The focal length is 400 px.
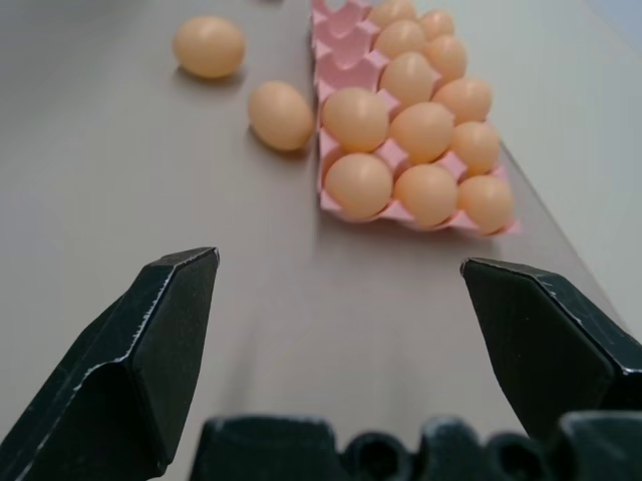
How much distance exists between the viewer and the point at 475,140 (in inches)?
10.54

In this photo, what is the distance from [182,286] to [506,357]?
0.221 ft

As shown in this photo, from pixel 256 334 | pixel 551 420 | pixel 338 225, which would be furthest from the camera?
pixel 338 225

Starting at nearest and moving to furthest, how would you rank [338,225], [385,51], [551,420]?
1. [551,420]
2. [338,225]
3. [385,51]

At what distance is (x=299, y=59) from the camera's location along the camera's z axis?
337 mm

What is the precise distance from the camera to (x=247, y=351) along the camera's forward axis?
187mm

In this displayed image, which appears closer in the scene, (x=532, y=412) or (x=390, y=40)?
(x=532, y=412)

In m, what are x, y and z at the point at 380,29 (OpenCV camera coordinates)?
(0.054, -0.178, 0.334)

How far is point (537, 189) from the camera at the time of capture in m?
0.33

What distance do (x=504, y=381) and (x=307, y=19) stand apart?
1.241 ft

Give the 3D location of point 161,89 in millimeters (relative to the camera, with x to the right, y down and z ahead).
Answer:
(-104, -101, 265)

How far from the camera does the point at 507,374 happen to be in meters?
0.08

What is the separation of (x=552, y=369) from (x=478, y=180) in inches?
8.12

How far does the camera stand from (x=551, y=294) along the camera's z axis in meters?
0.07

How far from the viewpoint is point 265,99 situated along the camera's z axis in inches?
9.91

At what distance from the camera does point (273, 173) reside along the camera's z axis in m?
0.26

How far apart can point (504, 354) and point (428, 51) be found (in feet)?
0.99

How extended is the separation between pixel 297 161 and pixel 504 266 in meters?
0.20

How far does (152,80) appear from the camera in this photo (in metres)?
0.27

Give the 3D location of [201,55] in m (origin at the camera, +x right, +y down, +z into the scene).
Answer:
(-0.077, -0.122, 0.262)

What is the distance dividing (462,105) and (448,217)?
102 mm

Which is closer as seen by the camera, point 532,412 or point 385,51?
point 532,412

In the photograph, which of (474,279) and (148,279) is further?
(474,279)
